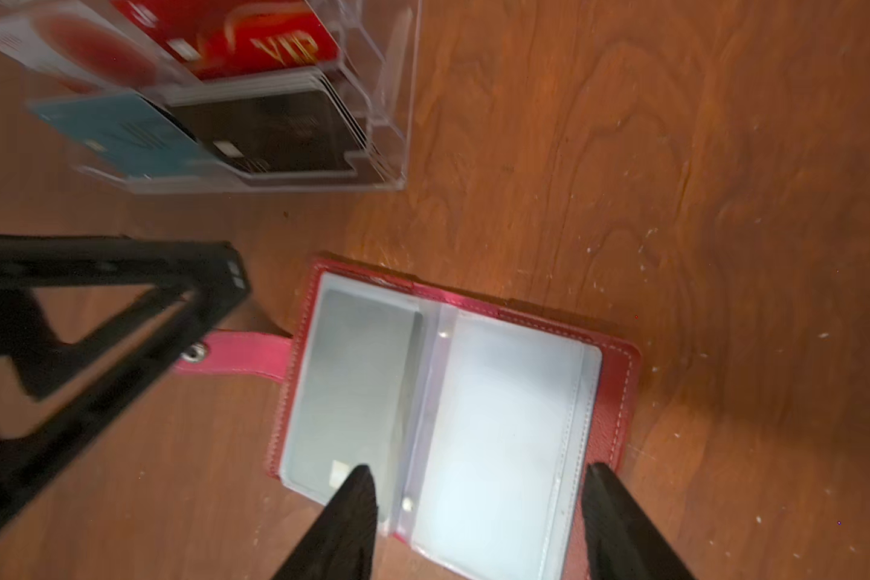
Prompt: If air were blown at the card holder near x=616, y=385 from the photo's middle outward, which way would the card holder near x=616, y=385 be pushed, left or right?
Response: right

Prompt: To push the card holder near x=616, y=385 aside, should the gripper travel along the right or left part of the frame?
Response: right

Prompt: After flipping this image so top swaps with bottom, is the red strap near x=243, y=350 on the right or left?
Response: left

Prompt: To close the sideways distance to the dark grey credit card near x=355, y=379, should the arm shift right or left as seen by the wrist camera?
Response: left

